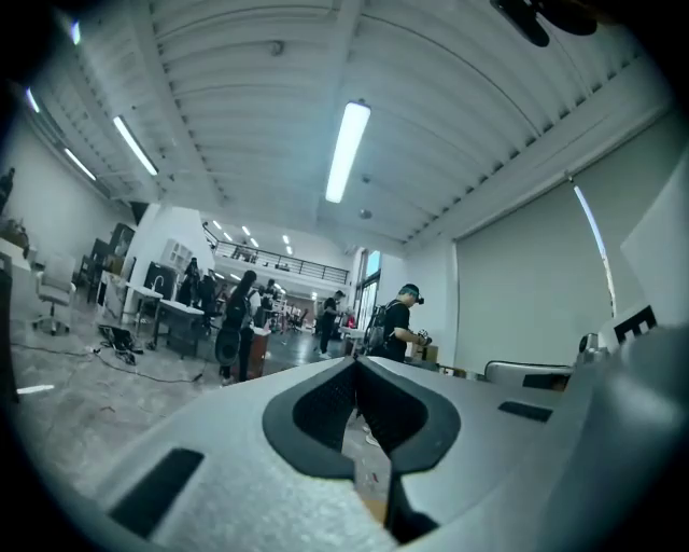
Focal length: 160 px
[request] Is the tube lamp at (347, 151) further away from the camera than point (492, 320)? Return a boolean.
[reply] false
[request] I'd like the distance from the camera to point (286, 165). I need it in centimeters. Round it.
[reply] 177cm
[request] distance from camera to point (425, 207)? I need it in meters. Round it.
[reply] 2.15m
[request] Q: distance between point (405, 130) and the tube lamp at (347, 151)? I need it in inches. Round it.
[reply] 24in
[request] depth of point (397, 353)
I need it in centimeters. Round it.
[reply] 138cm
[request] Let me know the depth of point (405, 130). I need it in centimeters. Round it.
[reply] 119cm
